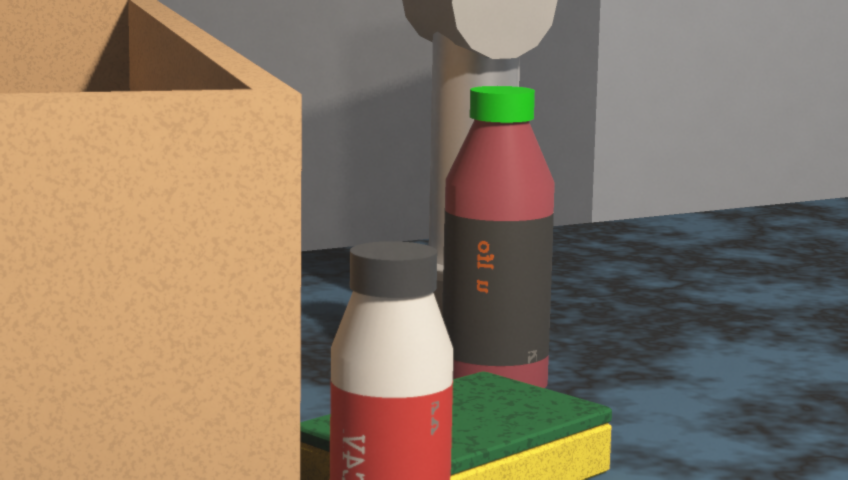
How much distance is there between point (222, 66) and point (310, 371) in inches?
9.92

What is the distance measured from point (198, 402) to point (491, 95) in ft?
0.896

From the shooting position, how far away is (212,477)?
0.598 m

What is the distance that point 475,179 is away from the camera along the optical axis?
814 mm

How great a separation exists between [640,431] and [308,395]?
0.156m

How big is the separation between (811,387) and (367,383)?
1.078 feet

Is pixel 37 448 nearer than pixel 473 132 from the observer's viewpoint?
Yes

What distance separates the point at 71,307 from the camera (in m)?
0.573

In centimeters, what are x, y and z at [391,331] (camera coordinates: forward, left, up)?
(59.9, 1.1, -3.1)

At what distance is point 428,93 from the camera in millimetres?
3649

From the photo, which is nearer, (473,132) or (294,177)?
(294,177)

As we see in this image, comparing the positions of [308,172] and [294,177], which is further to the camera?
[308,172]

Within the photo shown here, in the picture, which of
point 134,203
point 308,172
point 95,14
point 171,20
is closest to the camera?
point 134,203

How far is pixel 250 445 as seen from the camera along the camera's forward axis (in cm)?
60.0

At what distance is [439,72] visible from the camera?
0.924m

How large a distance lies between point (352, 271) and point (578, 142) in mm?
1596

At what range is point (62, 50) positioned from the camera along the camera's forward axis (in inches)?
36.82

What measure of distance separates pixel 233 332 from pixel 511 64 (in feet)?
1.214

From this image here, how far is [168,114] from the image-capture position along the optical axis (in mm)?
569

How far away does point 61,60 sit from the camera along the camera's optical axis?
3.072 ft

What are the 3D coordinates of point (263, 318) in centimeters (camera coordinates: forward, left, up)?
(59.1, 5.3, -2.6)

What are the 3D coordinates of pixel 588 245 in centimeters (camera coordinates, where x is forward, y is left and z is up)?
(116.1, -10.7, -0.4)

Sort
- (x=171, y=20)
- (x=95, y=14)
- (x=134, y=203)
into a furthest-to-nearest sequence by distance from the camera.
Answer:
(x=95, y=14) > (x=171, y=20) > (x=134, y=203)
